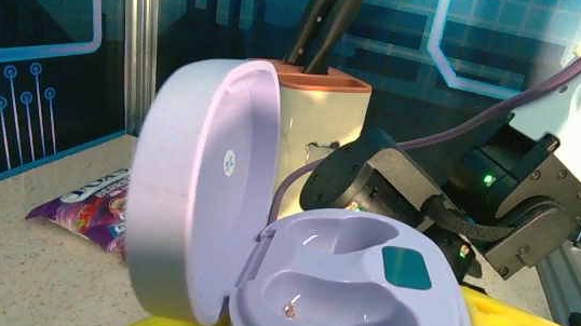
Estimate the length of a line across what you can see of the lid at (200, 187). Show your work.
Physical size ≈ 3.7 cm
Edge pixels: (179, 318), (222, 60)
Size in pixels = √((222 − 179)² + (318 − 60)²) = 262 px
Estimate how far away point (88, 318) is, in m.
0.365
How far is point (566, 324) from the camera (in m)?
0.480
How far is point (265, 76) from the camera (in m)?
0.084
